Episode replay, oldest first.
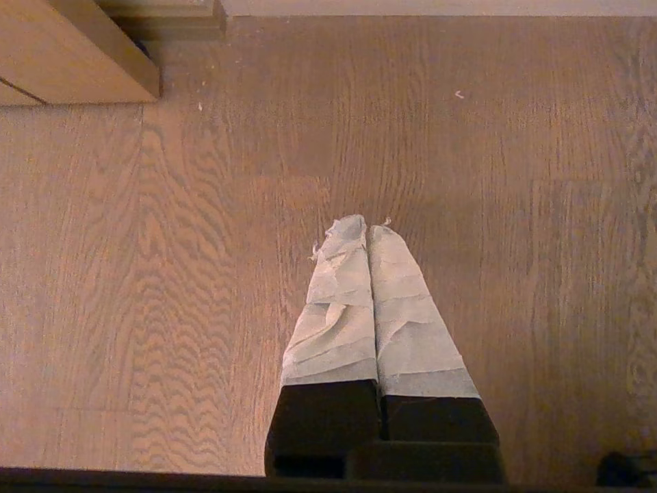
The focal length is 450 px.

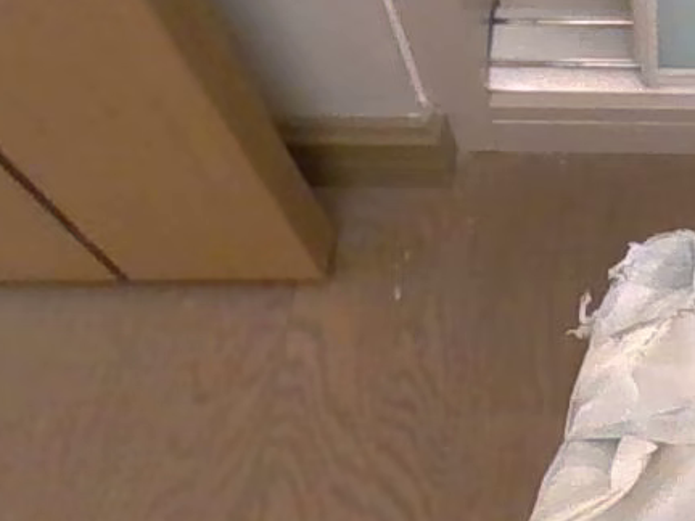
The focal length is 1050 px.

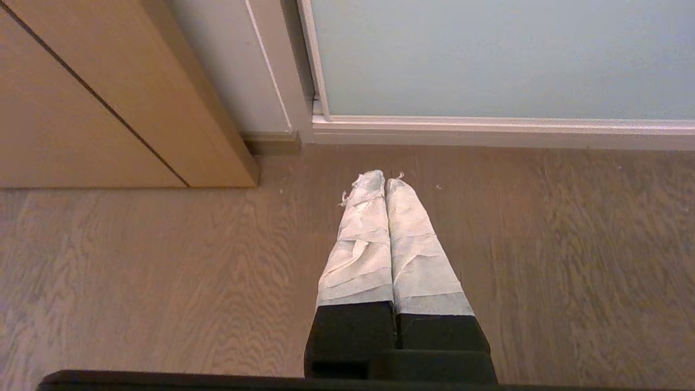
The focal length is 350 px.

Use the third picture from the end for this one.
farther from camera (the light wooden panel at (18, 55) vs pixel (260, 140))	Pixel (260, 140)
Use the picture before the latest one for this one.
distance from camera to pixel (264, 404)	826mm
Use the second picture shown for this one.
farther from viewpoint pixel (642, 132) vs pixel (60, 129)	Pixel (642, 132)
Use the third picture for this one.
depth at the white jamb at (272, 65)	640mm
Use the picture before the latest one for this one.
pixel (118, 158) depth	718mm
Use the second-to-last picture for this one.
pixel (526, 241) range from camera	835mm
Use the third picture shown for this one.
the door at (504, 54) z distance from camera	619mm
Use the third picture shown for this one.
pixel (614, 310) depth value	684mm
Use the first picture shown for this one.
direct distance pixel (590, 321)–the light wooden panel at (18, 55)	772mm
